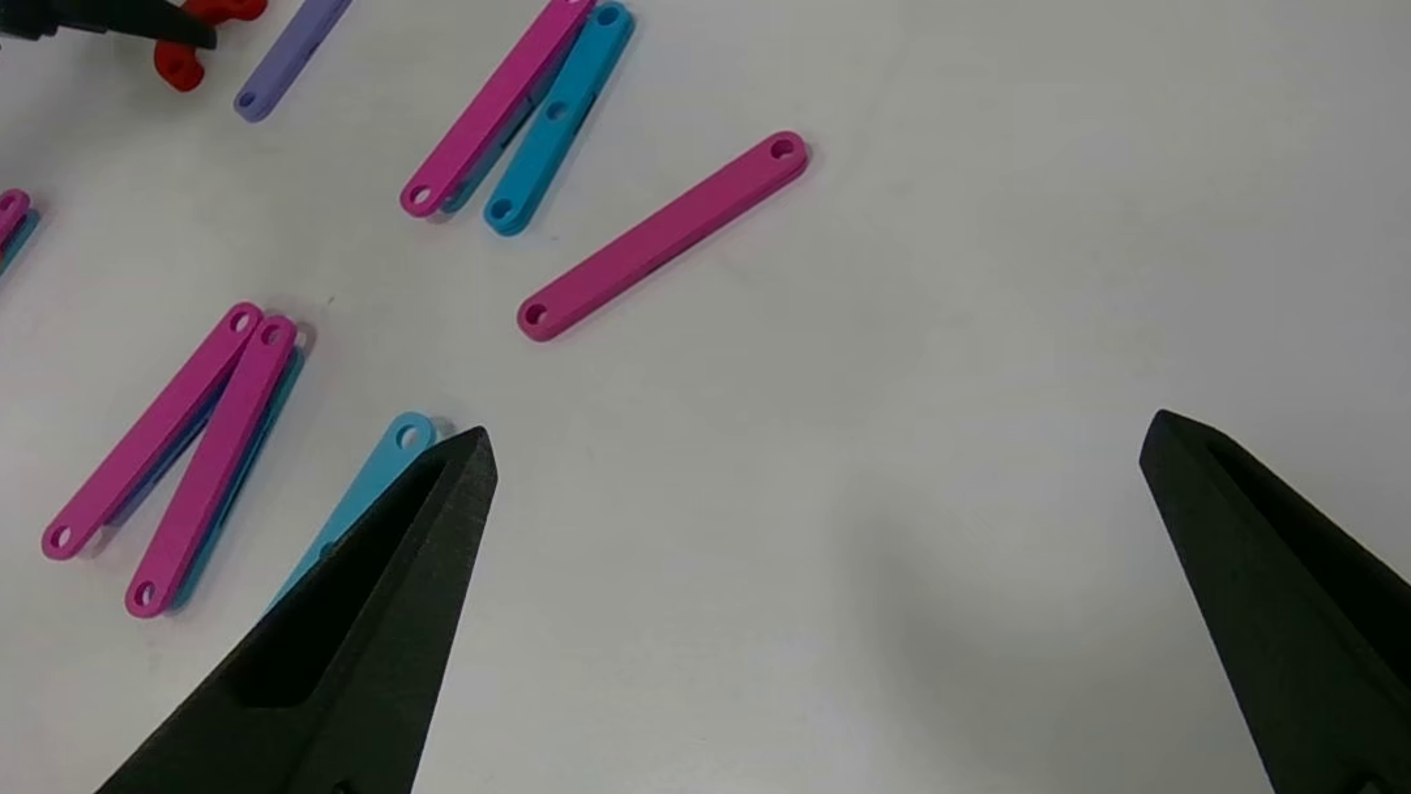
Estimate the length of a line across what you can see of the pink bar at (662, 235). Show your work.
Real size ≈ 12.8 cm
Endpoints: (522, 328), (804, 143)
Size in pixels = √((804 − 522)² + (328 − 143)²) = 337 px
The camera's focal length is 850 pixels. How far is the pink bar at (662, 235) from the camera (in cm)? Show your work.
Distance = focal length × real size ÷ size in pixels = 850 × 12.8 ÷ 337 = 32.3 cm
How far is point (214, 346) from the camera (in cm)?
35.4
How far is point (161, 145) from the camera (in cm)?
42.9
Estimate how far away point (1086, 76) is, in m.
0.307
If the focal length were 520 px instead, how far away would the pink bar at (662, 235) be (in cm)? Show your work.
Distance = focal length × real size ÷ size in pixels = 520 × 12.8 ÷ 337 = 19.8 cm
